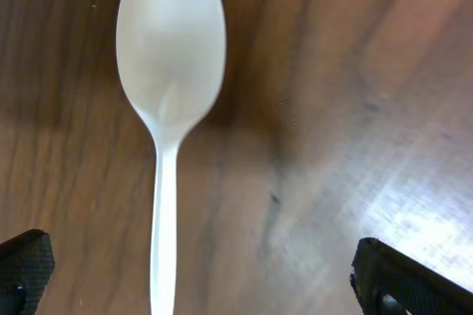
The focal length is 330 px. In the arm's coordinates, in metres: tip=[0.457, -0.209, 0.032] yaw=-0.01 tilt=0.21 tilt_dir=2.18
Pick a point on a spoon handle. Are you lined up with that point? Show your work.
Spoon handle: at (165, 208)
Where the gripper would land: (212, 202)
Offset right in the image ≈ -0.020 m
Offset up in the image ≈ -0.004 m
Image right, in the arm's axes = (cos(yaw), sin(yaw)) = (cos(-0.01), sin(-0.01)) = (1.000, -0.010)
Image up, in the arm's axes = (-sin(yaw), cos(yaw)) = (0.010, 1.000)
Move = offset right * image right + offset up * image up = -0.020 * (1.000, -0.010) + (-0.004) * (0.010, 1.000) = (-0.020, -0.004) m
New position = tip + move = (0.457, -0.209) + (-0.020, -0.004) = (0.437, -0.213) m
Length of the move = sqrt((-0.020)^2 + (-0.004)^2) = 0.02040 m
Lined up (within 0.02 m)? 0.02040 >= 0.02, so no
